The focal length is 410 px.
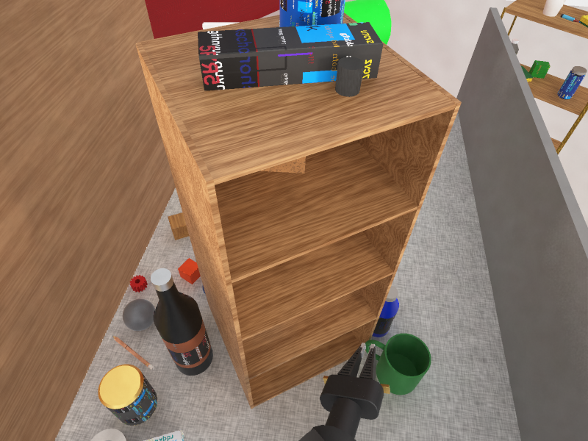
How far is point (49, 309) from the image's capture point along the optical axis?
1071 mm

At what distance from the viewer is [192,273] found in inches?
36.31

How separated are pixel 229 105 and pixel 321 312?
1.504ft

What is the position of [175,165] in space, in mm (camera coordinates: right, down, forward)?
(-149, -69, 515)

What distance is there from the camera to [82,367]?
49.70 inches

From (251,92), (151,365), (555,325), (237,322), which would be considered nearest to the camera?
(251,92)

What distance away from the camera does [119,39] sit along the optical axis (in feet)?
4.05

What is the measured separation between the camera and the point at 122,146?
1332 millimetres

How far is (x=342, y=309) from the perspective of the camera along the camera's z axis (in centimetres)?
74.2

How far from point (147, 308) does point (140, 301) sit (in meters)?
0.02

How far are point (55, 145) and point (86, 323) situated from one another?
21.91 inches

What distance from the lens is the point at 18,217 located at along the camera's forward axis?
921 mm

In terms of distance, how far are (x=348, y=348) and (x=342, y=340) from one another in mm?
21

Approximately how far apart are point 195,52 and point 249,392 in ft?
1.78

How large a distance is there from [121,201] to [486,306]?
1.14 meters

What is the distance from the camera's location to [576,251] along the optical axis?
25.76 inches

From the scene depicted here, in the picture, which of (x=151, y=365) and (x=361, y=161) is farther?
(x=151, y=365)

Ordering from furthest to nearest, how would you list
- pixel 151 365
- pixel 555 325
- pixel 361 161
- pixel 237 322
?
pixel 151 365 → pixel 555 325 → pixel 361 161 → pixel 237 322

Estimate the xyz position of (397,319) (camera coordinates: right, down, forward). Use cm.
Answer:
(22.7, 21.7, 89.9)

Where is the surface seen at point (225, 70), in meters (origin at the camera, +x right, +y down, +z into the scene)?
(-0.065, -0.142, 0.389)

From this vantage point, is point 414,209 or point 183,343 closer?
point 414,209

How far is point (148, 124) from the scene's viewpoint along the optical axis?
1.49 metres
